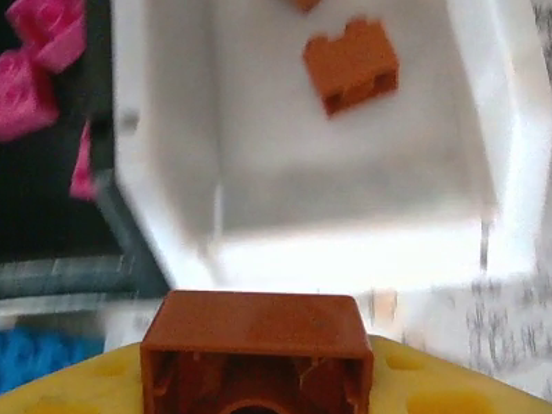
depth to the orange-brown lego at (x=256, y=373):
8 cm
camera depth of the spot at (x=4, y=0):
26 cm
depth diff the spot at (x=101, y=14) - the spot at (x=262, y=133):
-6 cm
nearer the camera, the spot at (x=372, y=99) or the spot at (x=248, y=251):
the spot at (x=248, y=251)
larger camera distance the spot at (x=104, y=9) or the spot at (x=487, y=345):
the spot at (x=487, y=345)
